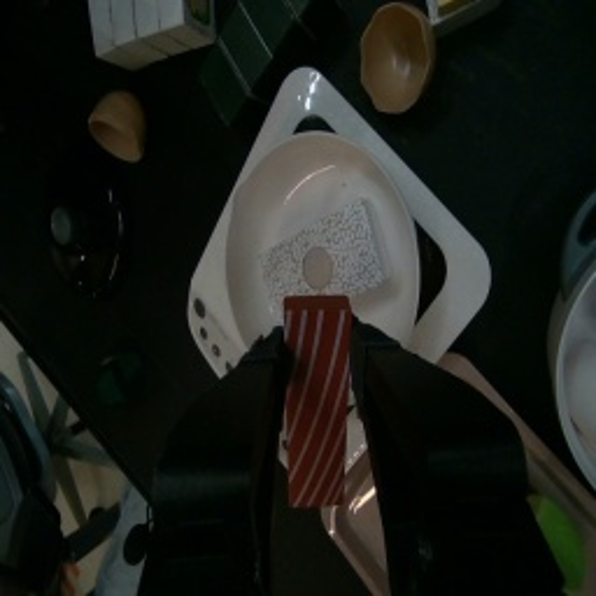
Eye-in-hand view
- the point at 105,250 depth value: 13.1 inches.
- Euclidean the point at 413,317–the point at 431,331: 1.1 inches.
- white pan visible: Yes.
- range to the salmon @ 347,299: No salmon in this image.
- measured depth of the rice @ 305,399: Not in view.
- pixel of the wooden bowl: 396,52
